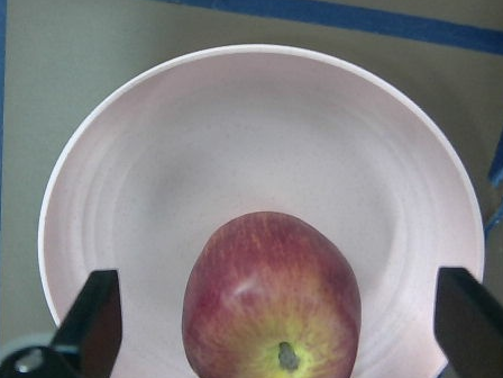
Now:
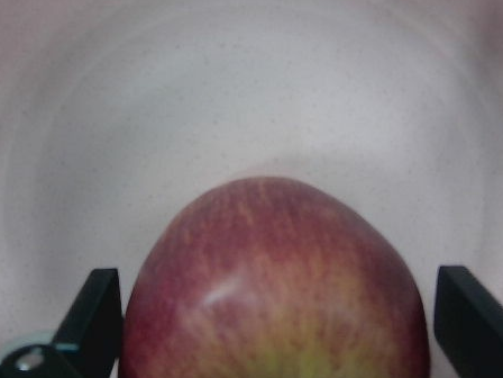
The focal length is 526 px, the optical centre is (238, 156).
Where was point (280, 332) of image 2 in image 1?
[276, 306]
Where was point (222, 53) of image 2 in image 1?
[238, 131]
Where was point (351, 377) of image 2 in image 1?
[315, 330]
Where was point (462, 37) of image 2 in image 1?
[386, 127]
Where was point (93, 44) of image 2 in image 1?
[155, 127]
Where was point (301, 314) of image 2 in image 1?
[288, 297]
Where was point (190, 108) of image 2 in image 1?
[217, 165]
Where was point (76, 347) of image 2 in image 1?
on the gripper
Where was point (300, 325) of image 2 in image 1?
[287, 303]
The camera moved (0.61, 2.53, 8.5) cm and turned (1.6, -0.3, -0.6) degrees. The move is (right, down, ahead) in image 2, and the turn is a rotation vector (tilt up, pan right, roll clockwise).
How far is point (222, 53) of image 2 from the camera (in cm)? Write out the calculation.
Same point in image 1: (238, 131)
Lens distortion: small
Corrected for the turn = (238, 131) rotated by (-1.6, 0.3, 0.6) degrees = (241, 146)
Disparity in y = 146 - 53 = 93 px
Pixels from centre = 146 - 156 = -10 px
Depth = (focal length * move down - pixels from centre * move ahead) / disparity = (526 * 2.53 - (-10) * 8.5) / 93 = (1330.78 - (-85)) / 93 = 1415.78 / 93 = 15.2 cm
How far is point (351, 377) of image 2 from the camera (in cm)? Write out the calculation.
Same point in image 1: (315, 330)
Lens distortion: small
Corrected for the turn = (315, 330) rotated by (-1.6, 0.3, 0.6) degrees = (317, 347)
Disparity in x = 317 - 351 = -34 px
Pixels from centre = 317 - 238 = 79 px
Depth = (focal length * move right - pixels from centre * move ahead) / disparity = (526 * 0.61 - 79 * 8.5) / (-34) = (320.86 - 671.5) / (-34) = -350.64 / (-34) = 10.3 cm
